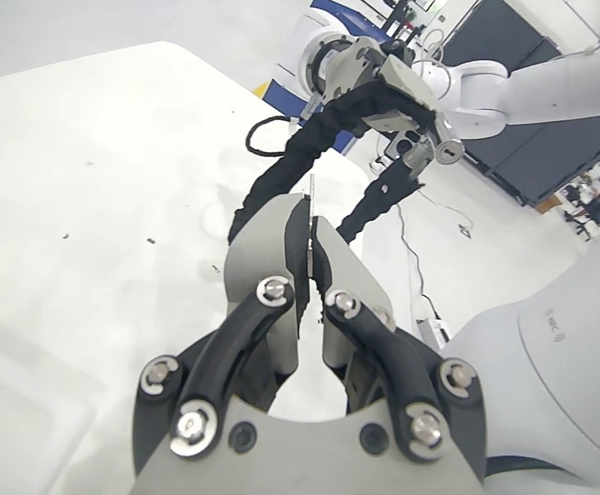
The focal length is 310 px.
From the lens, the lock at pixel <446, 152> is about 20 cm away.
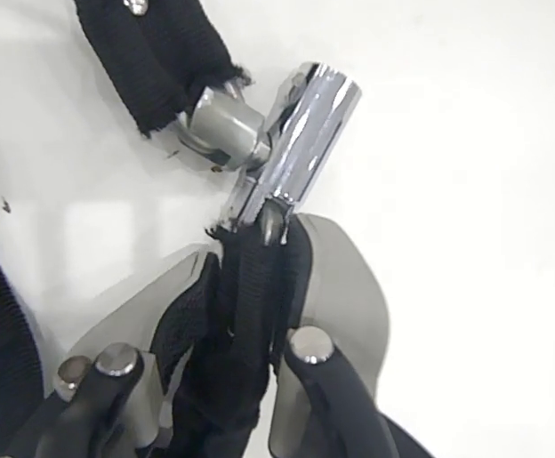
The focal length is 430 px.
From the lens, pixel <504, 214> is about 16 cm away.
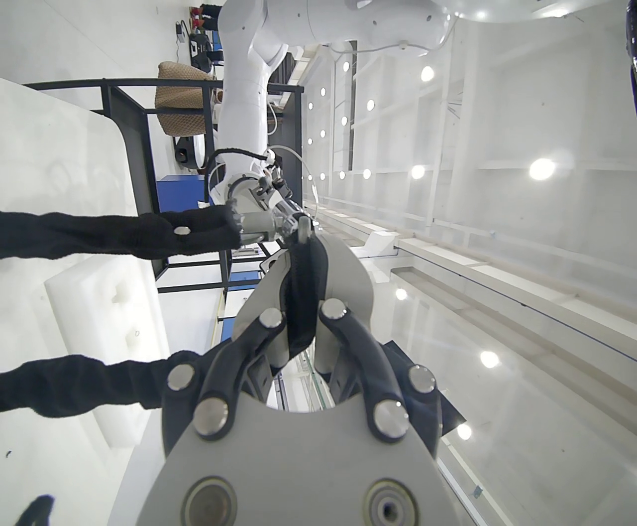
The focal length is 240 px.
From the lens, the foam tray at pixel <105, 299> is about 34 cm away.
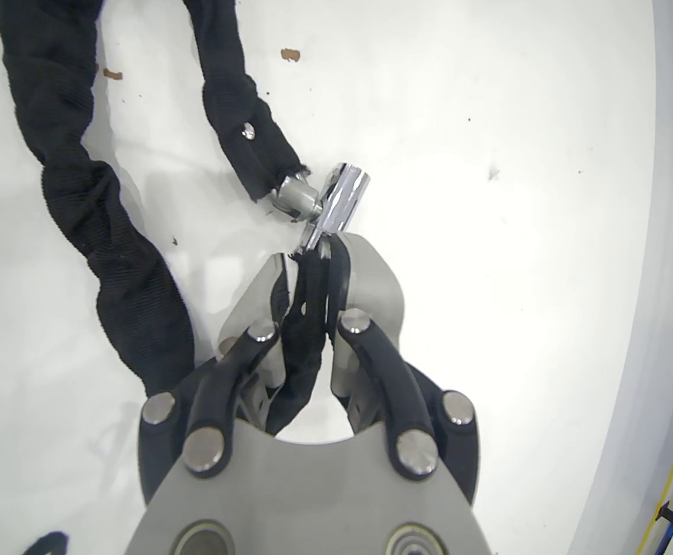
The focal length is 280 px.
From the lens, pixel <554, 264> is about 21 cm away.
